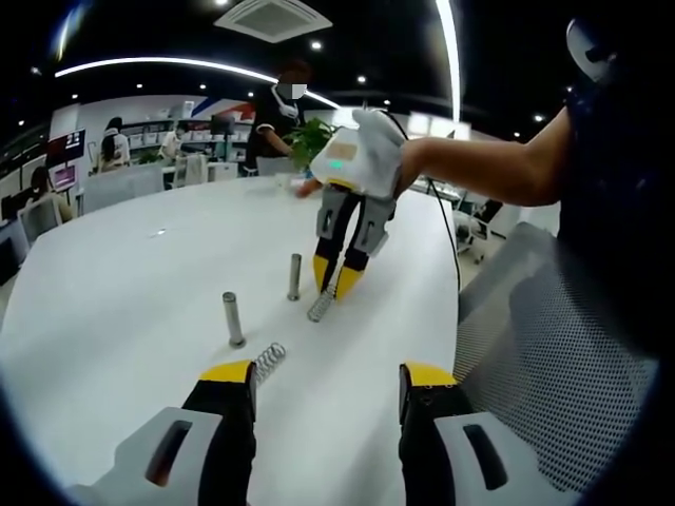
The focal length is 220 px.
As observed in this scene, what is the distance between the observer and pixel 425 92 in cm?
322.3

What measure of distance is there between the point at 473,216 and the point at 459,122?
2.86 m

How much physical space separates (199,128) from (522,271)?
5.32 meters

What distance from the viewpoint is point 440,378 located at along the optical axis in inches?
3.35

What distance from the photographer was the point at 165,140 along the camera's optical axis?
231.5 cm

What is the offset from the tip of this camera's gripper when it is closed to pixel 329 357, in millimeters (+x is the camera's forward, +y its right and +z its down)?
(80, -7, 31)

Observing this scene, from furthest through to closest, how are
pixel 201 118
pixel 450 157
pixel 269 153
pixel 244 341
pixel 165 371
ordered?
pixel 201 118, pixel 269 153, pixel 450 157, pixel 244 341, pixel 165 371

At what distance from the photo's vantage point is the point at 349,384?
0.17 metres

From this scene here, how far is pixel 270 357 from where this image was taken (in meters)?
0.18

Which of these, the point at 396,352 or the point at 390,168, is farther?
the point at 396,352

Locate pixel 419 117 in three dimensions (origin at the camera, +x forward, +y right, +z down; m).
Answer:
(3.997, 1.921, -3.232)

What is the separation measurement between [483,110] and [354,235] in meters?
4.96

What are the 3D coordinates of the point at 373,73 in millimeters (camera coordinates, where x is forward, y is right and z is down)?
(3099, 770, -3601)

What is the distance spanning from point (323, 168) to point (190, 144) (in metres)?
5.02

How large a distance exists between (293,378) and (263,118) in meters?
1.50

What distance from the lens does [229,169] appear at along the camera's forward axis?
107.99 inches

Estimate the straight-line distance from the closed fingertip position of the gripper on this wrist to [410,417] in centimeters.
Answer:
5.3

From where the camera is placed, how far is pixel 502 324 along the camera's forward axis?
212 millimetres

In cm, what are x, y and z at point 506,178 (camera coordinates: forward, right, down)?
(22.3, 23.7, -11.4)

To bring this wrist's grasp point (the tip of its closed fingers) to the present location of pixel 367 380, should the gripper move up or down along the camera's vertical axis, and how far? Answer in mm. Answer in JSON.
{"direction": "down", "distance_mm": 46}

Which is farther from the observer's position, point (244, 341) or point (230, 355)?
point (244, 341)

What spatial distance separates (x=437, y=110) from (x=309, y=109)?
3.20 meters

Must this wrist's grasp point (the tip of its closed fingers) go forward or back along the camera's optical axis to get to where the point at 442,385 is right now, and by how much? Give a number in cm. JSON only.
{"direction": "back", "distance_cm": 3.6}

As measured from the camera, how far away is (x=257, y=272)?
31.0 cm

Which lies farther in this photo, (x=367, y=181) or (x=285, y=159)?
(x=285, y=159)

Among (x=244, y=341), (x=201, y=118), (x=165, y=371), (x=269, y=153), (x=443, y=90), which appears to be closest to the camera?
(x=165, y=371)

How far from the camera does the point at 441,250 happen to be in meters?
0.51
